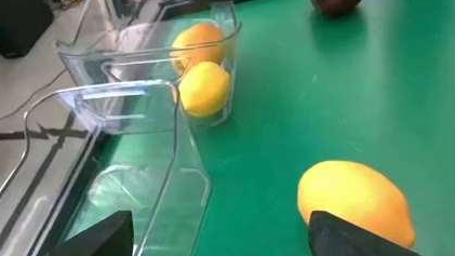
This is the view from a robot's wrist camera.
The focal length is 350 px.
- If this picture were rotated 90 degrees counterclockwise, which of the orange-yellow fruit seen at (346,190) or the lemon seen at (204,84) would be further left?
= the lemon
- If you read the image row by row starting at the top edge, which of the lemon or the orange-yellow fruit seen at (346,190) comes up first?
= the lemon
- Hooking the orange-yellow fruit seen at (346,190) and towing it rightward across the picture would take it which way, away from the centre or toward the centre?
= away from the centre
- Would a stick that only spans the distance from the camera to the orange-yellow fruit seen at (346,190) be long enough to touch the lemon from the camera?
= no
- Someone faces the lens and wants the orange-yellow fruit seen at (346,190). Starting from the lemon, which way should they reach, their left or right?
= left
- Does the orange-yellow fruit seen at (346,190) fail to be nearer the camera than the lemon?
= no
